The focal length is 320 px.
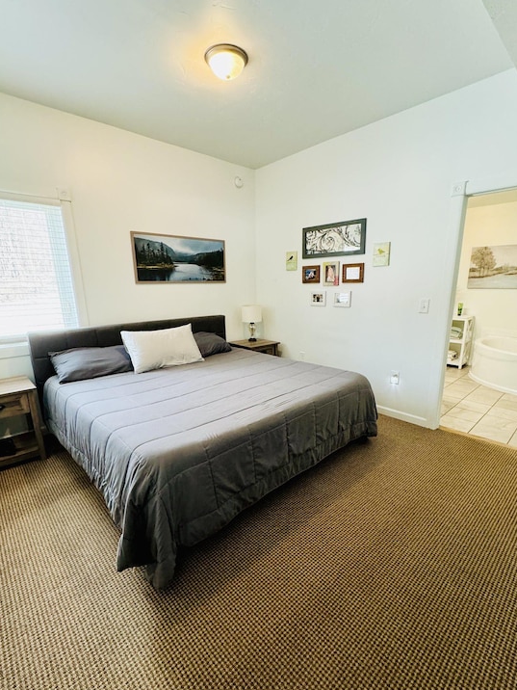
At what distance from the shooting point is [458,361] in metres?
4.73

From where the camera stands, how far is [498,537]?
1.57 metres

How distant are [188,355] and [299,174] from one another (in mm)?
2381

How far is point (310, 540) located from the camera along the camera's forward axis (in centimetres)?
162

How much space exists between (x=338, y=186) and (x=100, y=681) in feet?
12.5

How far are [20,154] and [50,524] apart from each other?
2.71 m

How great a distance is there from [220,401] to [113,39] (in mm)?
2197

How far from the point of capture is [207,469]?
58.5 inches

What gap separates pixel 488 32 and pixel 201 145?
8.23ft

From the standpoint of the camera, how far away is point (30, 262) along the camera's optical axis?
276 centimetres

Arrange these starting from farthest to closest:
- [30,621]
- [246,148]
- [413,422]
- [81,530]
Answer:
[246,148] → [413,422] → [81,530] → [30,621]

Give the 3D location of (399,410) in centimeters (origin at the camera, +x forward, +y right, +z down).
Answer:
(303, 141, 66)

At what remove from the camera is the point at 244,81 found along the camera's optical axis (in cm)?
234

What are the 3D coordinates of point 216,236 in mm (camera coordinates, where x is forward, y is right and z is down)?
(3928, -491, -1278)

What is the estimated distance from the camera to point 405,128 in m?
2.72

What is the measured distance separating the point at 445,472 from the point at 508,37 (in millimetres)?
2457

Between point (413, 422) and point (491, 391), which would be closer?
point (413, 422)

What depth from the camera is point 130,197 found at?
3221 millimetres

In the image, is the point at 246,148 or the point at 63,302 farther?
the point at 246,148

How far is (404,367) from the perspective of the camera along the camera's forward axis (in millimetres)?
2929

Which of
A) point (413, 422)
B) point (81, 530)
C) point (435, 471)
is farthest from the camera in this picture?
point (413, 422)

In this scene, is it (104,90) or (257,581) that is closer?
(257,581)

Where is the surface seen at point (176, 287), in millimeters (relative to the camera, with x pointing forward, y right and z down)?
(3654, -903, -620)
